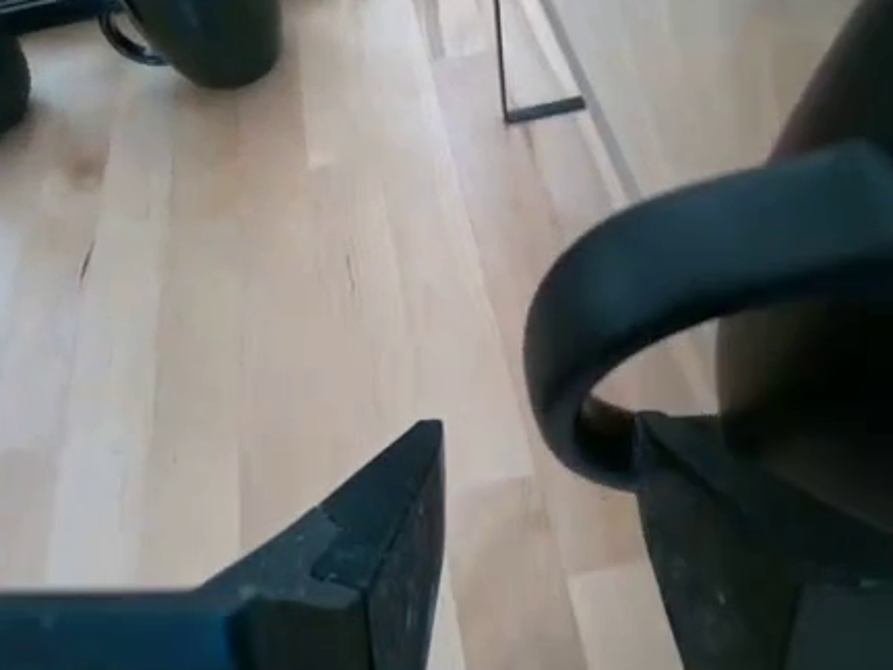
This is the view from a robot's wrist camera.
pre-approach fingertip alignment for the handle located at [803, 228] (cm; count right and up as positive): (2.5, 4.2)
